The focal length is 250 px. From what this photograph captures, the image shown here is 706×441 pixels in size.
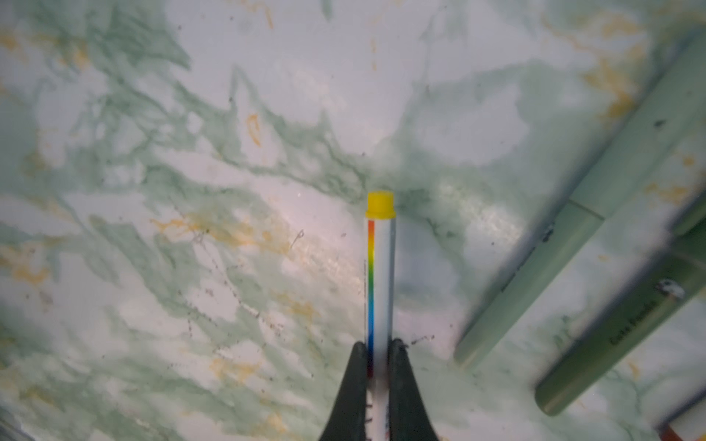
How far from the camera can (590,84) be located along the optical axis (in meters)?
0.082

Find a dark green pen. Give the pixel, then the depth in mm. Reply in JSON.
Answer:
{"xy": [611, 344], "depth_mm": 96}

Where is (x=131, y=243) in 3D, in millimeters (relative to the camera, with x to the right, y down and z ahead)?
(-129, 15, 130)

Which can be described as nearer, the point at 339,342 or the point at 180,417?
the point at 339,342

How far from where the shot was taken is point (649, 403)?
0.362 ft

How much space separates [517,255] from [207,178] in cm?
13.9

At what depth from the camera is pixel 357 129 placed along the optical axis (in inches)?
3.84

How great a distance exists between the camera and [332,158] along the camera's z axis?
10.2 cm

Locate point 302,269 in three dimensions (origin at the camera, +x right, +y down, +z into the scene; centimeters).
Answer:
(-3.4, 2.5, 11.9)

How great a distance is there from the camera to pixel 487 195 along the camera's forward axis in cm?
9.7

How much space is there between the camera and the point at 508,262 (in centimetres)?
10.3

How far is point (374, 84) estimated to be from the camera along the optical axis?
9.2cm

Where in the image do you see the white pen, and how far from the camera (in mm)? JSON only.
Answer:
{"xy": [380, 275], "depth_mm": 82}

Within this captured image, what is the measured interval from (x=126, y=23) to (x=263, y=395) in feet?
0.601

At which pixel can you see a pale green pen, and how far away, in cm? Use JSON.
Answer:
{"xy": [573, 248], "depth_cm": 8.7}

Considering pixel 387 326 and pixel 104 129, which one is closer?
pixel 387 326

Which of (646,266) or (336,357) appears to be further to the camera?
(336,357)

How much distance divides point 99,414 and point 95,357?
52mm

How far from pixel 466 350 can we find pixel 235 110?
139 mm

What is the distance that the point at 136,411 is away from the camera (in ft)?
0.554
